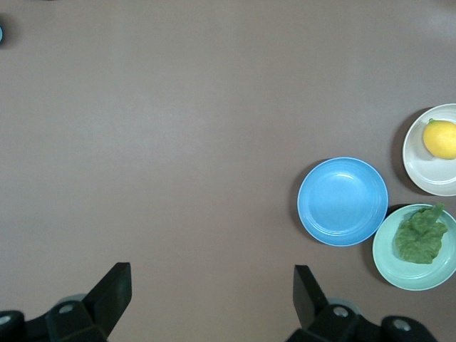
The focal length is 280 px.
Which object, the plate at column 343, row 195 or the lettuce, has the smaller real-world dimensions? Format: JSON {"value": "lettuce"}
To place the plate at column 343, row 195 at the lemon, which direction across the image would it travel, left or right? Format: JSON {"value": "right"}
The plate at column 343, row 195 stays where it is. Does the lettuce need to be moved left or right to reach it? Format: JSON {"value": "left"}
